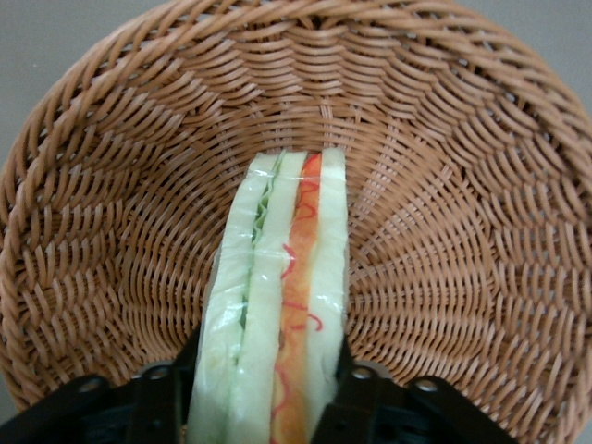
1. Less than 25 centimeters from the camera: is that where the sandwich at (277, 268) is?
yep
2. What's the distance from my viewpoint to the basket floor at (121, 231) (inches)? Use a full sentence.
Measured from the camera, the basket floor at (121, 231) is 7.7 inches away.
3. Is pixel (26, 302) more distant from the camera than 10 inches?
nope
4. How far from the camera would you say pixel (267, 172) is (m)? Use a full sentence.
The camera is separated from pixel (267, 172) by 0.154 meters.
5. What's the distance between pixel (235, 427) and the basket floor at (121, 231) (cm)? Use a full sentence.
The estimated distance from the basket floor at (121, 231) to pixel (235, 427) is 13.2 centimeters.
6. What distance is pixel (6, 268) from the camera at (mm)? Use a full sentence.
Seen from the camera, pixel (6, 268) lies at a depth of 158 millimeters.
